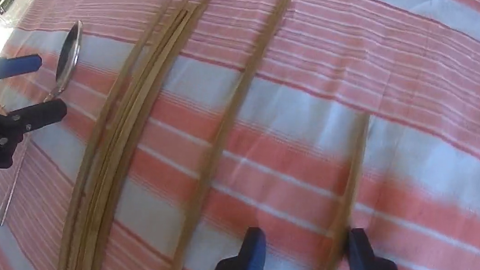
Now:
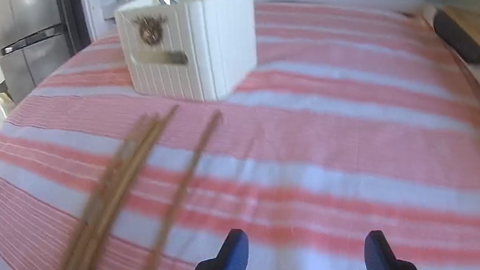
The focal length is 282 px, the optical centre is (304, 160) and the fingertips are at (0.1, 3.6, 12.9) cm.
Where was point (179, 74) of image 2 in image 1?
out of view
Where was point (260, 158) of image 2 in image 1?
[355, 100]
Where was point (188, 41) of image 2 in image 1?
out of view
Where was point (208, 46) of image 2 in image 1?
out of view
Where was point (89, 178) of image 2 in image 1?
[86, 113]
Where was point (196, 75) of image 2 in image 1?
out of view
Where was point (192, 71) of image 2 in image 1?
out of view
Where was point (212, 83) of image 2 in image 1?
out of view
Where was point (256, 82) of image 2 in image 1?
out of view
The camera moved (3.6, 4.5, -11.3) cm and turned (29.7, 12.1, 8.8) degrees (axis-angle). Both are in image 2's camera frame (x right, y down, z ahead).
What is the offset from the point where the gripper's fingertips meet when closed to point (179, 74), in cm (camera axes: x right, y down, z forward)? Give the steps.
Same point in image 1: out of view, so can't triangulate
Depth by eye ~ 29.5 cm
Right of the camera ~ -14.7 cm
Down from the camera ~ -10.0 cm
Offset = (right, down, depth) - fingertips = (-14.7, -10.0, 29.5) - (0.1, 3.6, 12.9) = (-14.8, -13.6, 16.6) cm
If I closed now, would that point be between the fingertips? no
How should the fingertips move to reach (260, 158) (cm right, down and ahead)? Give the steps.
Same point in image 1: (355, 100)
Lens distortion: small
Without the rotation = (355, 100) rotated by (-29.7, -12.1, -8.8) degrees = (296, 247)
Parallax in y = 247 - 158 = 89 px
Pixels from centre = 247 - 160 = 87 px
Depth = (focal length * move down - pixels from centre * move ahead) / parallax = (282 * 4.5 - 87 * (-11.3)) / 89 = (1269 - (-983.1)) / 89 = 2252.1 / 89 = 25.3 cm
Right of the camera = (x - centre x) * depth / focal length = (260 - 304) * 25.3 / 282 = -3.9 cm
Down from the camera = (y - centre y) * depth / focal length = (158 - 160) * 25.3 / 282 = -0.2 cm
Offset = (right, down, depth) - fingertips = (-3.9, -0.2, 25.3) - (0.1, 3.6, 12.9) = (-4.0, -3.8, 12.4) cm
If I closed now, would that point be between the fingertips? no
